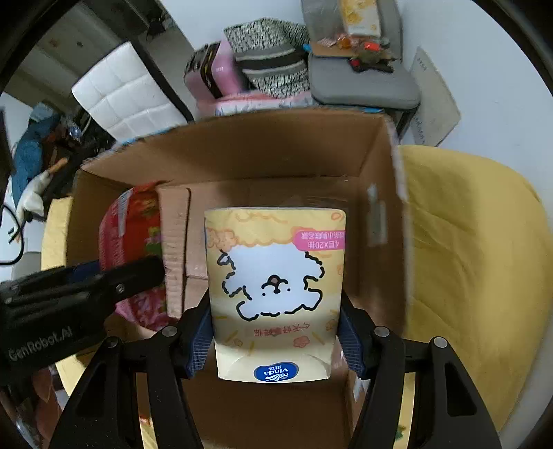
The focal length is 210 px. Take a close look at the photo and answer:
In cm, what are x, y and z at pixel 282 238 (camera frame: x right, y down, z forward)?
(0.4, 0.3, 8.9)

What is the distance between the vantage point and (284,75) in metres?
0.568

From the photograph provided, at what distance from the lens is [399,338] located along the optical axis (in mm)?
66

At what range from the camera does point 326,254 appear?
0.091 m

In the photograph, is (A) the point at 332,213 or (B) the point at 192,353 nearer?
(B) the point at 192,353

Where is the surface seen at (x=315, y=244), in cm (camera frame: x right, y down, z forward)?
(1.8, 0.5, 9.0)

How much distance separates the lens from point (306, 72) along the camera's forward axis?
1.886 ft

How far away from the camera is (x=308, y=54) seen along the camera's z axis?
57.4 centimetres

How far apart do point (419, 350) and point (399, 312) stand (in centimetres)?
3.4

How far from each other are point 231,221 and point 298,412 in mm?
208

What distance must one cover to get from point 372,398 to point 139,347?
0.086m

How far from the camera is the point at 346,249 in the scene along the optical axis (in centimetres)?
18.6

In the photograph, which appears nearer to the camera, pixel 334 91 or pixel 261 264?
pixel 261 264

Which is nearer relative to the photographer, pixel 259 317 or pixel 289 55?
pixel 259 317

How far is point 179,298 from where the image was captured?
0.214 meters

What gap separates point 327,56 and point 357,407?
89.6 centimetres

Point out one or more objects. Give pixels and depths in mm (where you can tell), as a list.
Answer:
- white padded panel (128, 93): 427 mm
- yellow tissue pack (275, 276): 90 mm
- yellow cushion (467, 242)
- red pack (131, 235)

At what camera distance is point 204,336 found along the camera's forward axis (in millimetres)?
82
